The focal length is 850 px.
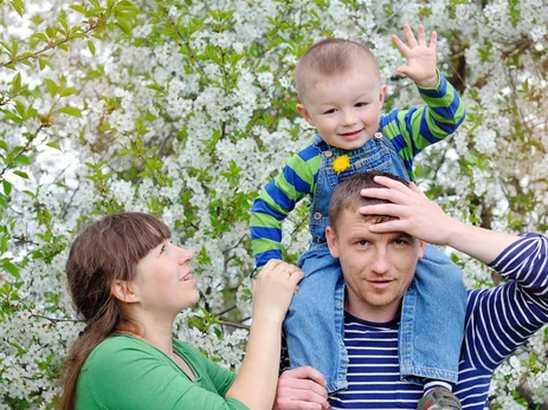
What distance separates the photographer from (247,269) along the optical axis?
158 inches

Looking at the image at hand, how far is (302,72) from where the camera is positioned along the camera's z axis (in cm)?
262

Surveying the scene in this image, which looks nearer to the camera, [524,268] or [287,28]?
[524,268]

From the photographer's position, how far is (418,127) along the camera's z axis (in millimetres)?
2614

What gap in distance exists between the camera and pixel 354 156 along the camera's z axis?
2.61 meters

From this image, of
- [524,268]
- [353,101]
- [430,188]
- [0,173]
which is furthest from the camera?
[430,188]

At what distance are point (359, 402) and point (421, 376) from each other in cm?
17

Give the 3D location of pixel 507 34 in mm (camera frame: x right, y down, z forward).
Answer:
(1272, -930, 4626)

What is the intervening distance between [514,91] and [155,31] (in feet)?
6.53

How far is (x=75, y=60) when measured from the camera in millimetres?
5410

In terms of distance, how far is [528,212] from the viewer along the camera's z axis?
453cm

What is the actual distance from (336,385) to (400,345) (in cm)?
20

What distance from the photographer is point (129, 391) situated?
2.00m

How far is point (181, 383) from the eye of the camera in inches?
79.7

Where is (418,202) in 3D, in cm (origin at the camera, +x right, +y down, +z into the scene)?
(37, -1, 218)

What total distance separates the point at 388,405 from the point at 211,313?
171 centimetres

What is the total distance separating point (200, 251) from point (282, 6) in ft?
4.53

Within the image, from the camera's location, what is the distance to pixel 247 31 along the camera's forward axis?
452 cm

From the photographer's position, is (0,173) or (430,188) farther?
(430,188)

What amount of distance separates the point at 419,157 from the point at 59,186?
6.02 ft

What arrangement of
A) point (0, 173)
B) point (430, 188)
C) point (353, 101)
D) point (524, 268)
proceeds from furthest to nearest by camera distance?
point (430, 188), point (0, 173), point (353, 101), point (524, 268)

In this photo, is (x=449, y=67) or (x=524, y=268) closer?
(x=524, y=268)

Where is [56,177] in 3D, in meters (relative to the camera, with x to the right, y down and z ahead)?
(-1.20, -0.15, 4.78)
